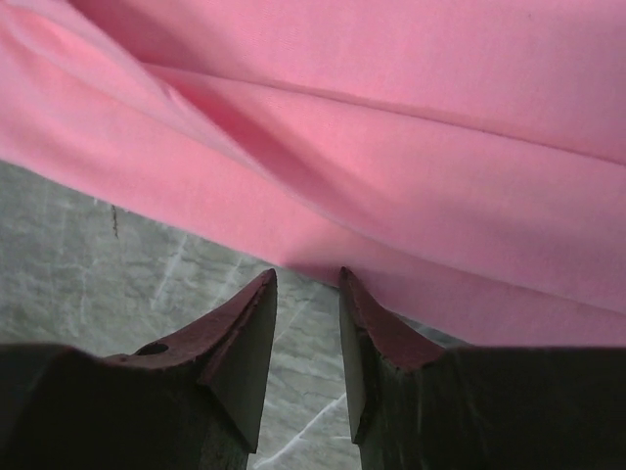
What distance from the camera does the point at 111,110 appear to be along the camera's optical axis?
0.153 metres

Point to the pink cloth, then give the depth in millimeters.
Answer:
(391,166), 120 millimeters

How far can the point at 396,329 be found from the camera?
3.50 inches

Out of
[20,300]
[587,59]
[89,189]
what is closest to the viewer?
[587,59]

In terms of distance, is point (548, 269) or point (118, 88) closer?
point (548, 269)

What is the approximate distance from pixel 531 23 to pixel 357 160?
0.058 metres

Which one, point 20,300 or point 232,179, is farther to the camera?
point 20,300

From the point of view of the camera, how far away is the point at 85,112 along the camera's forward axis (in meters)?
0.156

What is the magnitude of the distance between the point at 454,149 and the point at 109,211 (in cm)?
17.1

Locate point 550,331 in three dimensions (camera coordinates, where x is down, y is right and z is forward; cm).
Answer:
(3.1, 7.2, 12.0)

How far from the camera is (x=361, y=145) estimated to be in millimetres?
121

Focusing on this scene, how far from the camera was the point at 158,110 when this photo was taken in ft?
0.441

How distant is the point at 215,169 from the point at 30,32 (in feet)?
0.282

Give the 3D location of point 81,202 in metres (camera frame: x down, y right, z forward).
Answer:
(-0.016, -0.128, 0.204)

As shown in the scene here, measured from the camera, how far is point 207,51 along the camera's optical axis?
0.133 meters

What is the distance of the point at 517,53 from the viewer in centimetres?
9.8

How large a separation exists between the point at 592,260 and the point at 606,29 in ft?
0.193

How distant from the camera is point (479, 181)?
11.1 cm
